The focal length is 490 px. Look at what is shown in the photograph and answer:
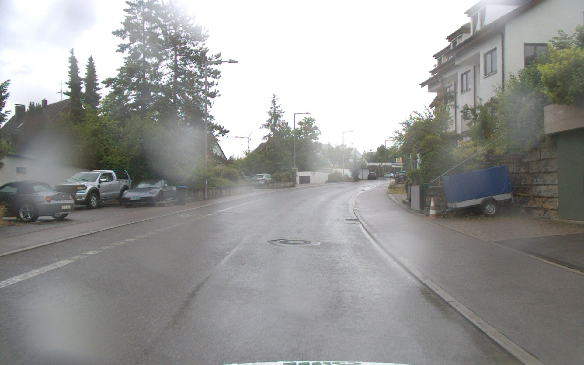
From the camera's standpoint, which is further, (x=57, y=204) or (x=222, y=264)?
(x=57, y=204)

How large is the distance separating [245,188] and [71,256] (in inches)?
1185

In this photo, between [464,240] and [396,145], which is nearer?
[464,240]

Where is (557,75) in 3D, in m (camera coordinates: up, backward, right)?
(2.66, -13.22, 7.03)

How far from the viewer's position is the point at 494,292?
22.0ft

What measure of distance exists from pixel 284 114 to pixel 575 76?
4764 cm

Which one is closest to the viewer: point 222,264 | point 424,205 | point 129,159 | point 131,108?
point 222,264

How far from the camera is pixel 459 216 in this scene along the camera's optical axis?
1826 centimetres

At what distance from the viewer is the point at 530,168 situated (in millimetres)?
17180

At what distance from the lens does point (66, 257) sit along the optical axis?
9527 mm

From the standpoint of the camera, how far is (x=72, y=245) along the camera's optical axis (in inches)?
437

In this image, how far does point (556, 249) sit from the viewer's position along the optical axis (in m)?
9.61

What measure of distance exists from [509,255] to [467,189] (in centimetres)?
841

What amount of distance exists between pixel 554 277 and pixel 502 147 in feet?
48.6

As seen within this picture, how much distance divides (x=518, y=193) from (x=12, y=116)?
18215 millimetres

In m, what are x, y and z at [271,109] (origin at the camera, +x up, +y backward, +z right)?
(8.07, -59.17, -3.08)

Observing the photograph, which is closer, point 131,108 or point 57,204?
point 57,204

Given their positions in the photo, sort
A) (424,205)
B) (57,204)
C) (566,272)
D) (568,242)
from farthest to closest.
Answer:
(424,205), (57,204), (568,242), (566,272)

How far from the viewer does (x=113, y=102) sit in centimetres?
3217

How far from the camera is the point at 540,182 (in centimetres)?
1646

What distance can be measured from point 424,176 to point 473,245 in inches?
421

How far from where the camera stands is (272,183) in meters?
49.8

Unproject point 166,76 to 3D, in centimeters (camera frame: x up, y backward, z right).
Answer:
(716, -3572, -948)
